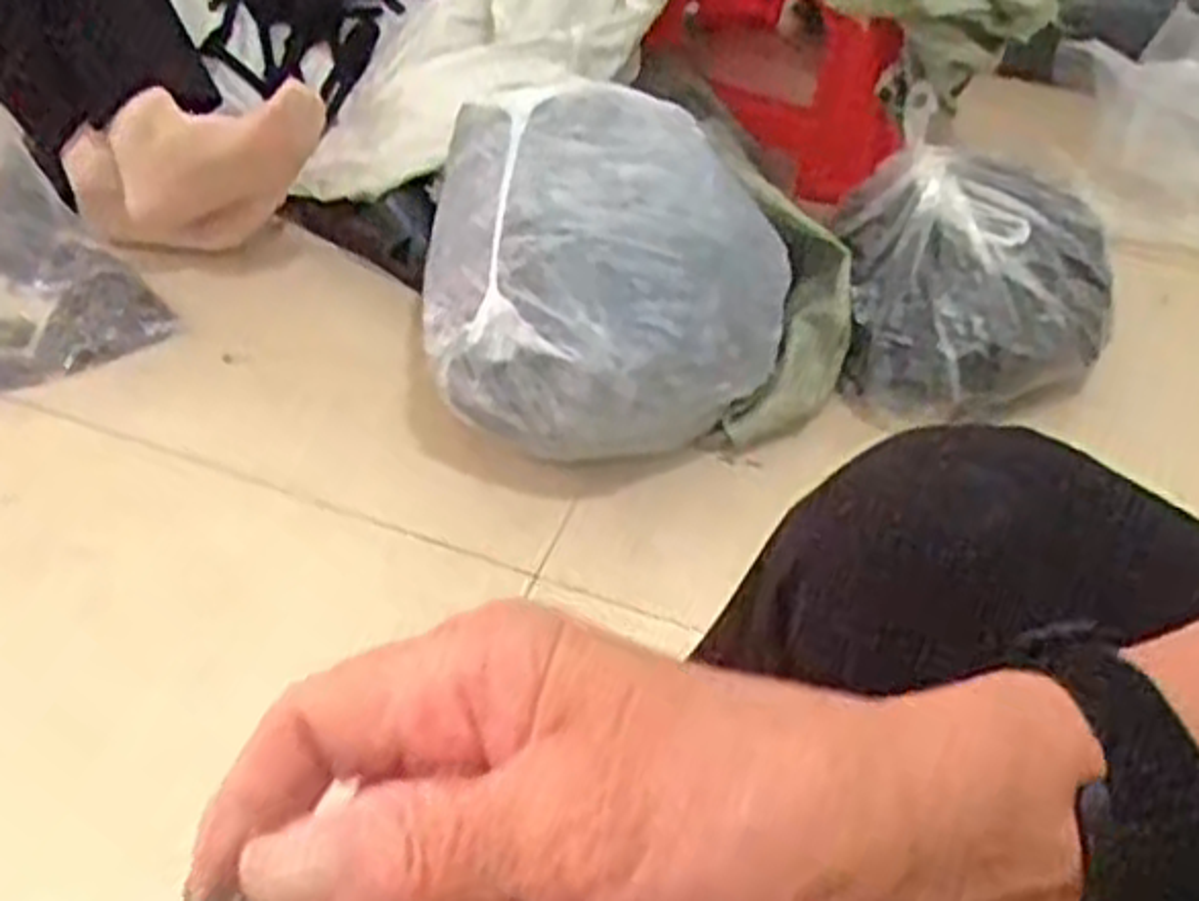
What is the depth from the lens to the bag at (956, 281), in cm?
104.0
